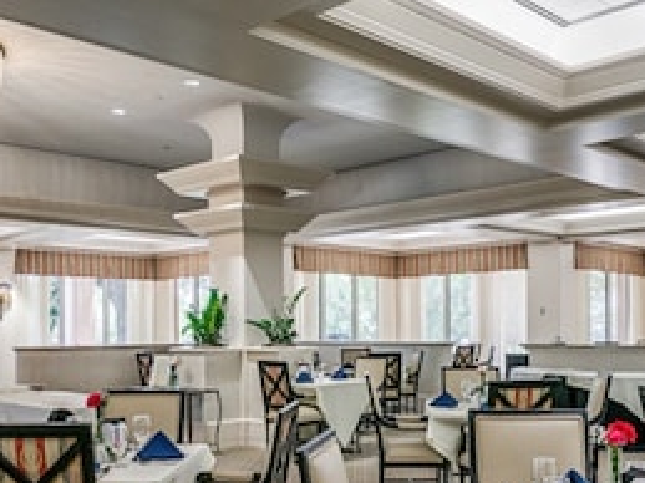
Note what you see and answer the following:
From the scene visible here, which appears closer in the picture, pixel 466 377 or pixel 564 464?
pixel 564 464

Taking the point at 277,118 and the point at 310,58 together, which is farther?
the point at 277,118

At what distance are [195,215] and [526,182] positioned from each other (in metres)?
3.72

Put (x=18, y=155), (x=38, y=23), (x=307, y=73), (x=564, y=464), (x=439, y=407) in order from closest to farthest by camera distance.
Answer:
1. (x=564, y=464)
2. (x=38, y=23)
3. (x=307, y=73)
4. (x=439, y=407)
5. (x=18, y=155)

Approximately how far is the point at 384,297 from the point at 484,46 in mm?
11555

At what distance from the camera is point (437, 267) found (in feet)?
51.0

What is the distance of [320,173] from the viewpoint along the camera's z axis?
7.35 meters

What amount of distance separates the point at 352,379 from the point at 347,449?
0.71 m

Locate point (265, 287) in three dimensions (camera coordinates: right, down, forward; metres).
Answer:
(-0.54, 0.45, 7.36)

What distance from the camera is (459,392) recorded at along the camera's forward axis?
20.9 ft

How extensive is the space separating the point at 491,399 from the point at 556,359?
443 centimetres

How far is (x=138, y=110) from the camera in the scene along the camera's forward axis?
278 inches

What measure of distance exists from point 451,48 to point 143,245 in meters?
11.0

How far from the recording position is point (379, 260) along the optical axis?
1601 centimetres

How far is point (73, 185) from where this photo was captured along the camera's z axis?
8.78 meters

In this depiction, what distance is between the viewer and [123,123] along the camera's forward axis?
751 cm

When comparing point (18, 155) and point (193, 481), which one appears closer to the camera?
point (193, 481)

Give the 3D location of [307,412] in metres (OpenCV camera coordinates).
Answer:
(-0.13, 1.50, 6.83)

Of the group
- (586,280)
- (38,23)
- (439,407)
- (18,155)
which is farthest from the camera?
(586,280)

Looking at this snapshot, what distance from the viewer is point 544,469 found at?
2.44 meters

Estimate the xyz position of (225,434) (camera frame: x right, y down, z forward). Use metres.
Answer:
(-0.87, 1.74, 6.94)

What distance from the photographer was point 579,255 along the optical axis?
46.0 ft

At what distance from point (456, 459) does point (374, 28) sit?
8.66 feet
